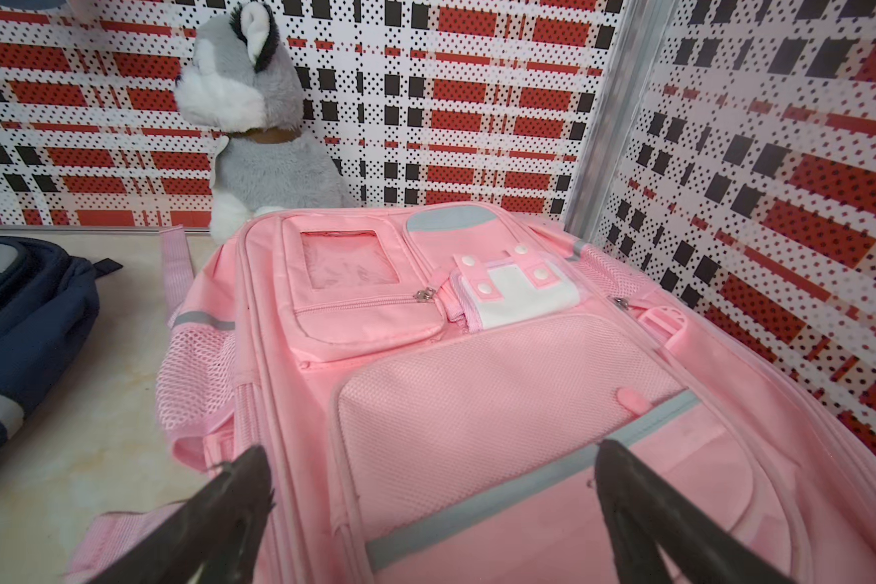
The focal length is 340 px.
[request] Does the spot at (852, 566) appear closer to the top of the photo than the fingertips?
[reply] no
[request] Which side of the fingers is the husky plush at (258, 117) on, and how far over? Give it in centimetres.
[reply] 17.0 to the left
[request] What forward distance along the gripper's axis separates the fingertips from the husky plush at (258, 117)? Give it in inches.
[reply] 12.0
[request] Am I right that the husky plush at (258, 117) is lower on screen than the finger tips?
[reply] no
